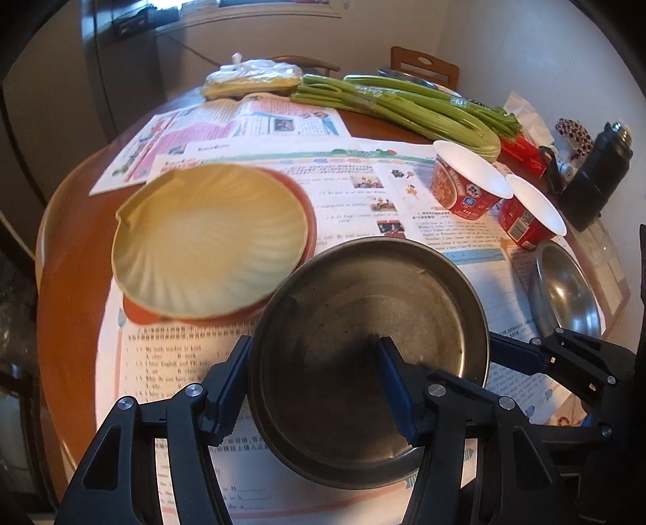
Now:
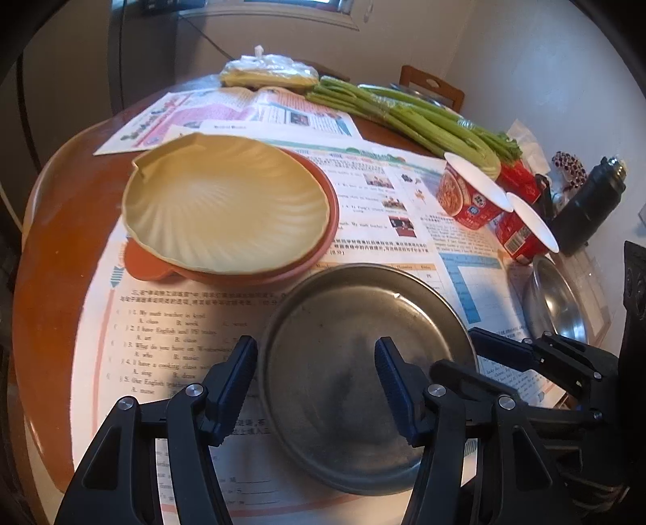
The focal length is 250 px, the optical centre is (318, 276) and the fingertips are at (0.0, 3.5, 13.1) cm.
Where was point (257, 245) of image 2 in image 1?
[240, 278]
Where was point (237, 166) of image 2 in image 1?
[217, 196]
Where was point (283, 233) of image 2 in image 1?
[264, 261]
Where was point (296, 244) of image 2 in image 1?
[276, 271]
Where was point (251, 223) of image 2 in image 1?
[233, 255]
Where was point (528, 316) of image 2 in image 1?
[534, 309]
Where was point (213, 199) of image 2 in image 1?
[197, 235]
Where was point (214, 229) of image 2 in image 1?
[199, 268]
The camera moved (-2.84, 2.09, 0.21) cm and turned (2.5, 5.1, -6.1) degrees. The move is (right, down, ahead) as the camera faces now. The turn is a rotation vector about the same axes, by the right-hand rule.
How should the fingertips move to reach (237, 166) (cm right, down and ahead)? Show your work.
Same point in image 1: (217, 196)
Lens distortion: large, but it mostly cancels out here
Without the rotation = (217, 196) rotated by (-2.5, -5.1, 6.1) degrees = (201, 193)
Disparity in x = 201 − 237 = -36 px
Pixels from centre = 201 − 318 = -117 px
Depth = (focal length × move right − pixels from centre × move ahead) ÷ disparity = (250 × (-2.84) − (-117) × 0.21) ÷ (-36) = (-710 − (-24.57)) ÷ (-36) = -685.43 ÷ (-36) = 19.0 cm
Right of the camera ≈ -6.9 cm
Down from the camera ≈ -9.4 cm
From the fingertips = (right, down, depth) − fingertips = (-6.9, -9.4, 19.0) − (0.0, 3.5, 13.1) = (-6.9, -12.9, 5.9) cm
Is that point where the fingertips would close? no
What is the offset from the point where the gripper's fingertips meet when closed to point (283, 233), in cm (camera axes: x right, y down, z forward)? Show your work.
Same point in image 1: (264, 261)
Lens distortion: small
Without the rotation = (264, 261) rotated by (-2.5, -5.1, 6.1) degrees = (242, 265)
Disparity in x = 242 − 283 = -41 px
Pixels from centre = 242 − 318 = -76 px
Depth = (focal length × move right − pixels from centre × move ahead) ÷ disparity = (250 × (-2.84) − (-76) × 0.21) ÷ (-41) = (-710 − (-15.96)) ÷ (-41) = -694.04 ÷ (-41) = 16.9 cm
Right of the camera = (x − centre x) × depth ÷ focal length = (283 − 318) × 16.9 ÷ 250 = -2.4 cm
Down from the camera = (y − centre y) × depth ÷ focal length = (233 − 276) × 16.9 ÷ 250 = -2.9 cm
From the fingertips = (right, down, depth) − fingertips = (-2.4, -2.9, 16.9) − (0.0, 3.5, 13.1) = (-2.4, -6.4, 3.8) cm
Is that point where the fingertips would close? no
